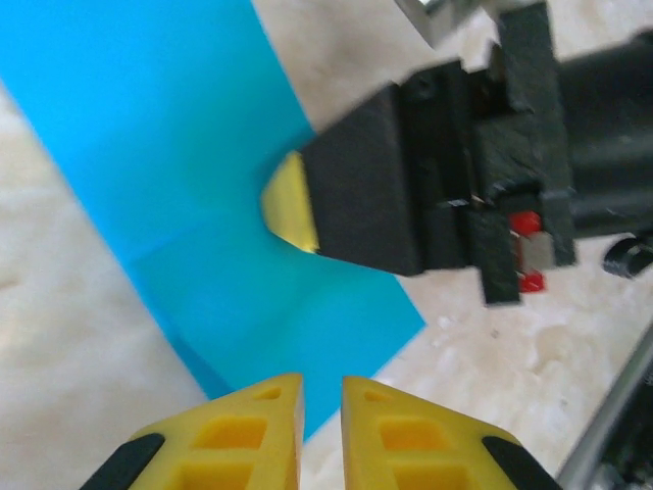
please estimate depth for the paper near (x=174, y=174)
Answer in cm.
15.1 cm
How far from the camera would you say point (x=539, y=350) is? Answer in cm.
25.9 cm
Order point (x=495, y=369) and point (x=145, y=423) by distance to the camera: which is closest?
point (x=145, y=423)
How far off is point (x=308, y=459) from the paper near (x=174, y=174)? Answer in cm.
13.2 cm
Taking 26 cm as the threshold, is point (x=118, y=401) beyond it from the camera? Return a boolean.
false
